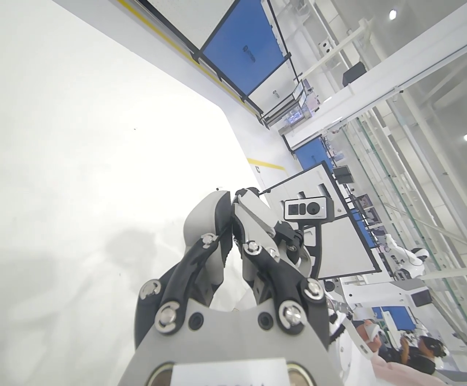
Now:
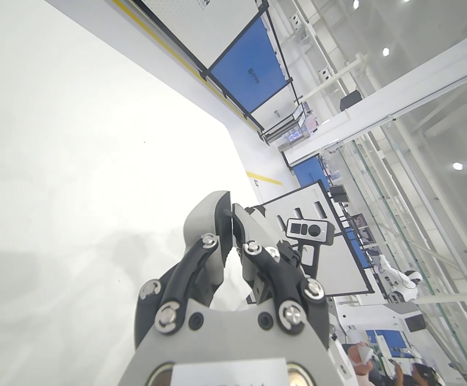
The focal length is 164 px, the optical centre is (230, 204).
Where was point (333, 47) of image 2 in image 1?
[334, 15]
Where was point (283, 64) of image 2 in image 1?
[280, 39]
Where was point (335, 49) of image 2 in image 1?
[336, 16]
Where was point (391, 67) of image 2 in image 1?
[395, 35]
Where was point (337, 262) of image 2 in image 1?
[342, 244]
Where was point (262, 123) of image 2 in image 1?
[261, 105]
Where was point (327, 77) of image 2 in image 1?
[327, 50]
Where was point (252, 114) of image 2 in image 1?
[250, 96]
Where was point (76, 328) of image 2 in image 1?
[81, 324]
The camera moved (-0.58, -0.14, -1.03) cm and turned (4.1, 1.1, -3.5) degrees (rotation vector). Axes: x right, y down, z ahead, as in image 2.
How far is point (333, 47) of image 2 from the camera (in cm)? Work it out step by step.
Match in image 1: (334, 15)
Lens distortion: too large to triangulate
Depth by eye ≈ 364.8 cm
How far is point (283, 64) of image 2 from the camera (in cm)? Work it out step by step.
Match in image 1: (280, 39)
Lens distortion: small
Corrected for the turn = (280, 39) rotated by (-4.1, -1.1, 3.5) degrees = (282, 65)
Disparity in x = 282 − 283 = -1 px, too small to triangulate
Depth by eye ≈ 231.4 cm
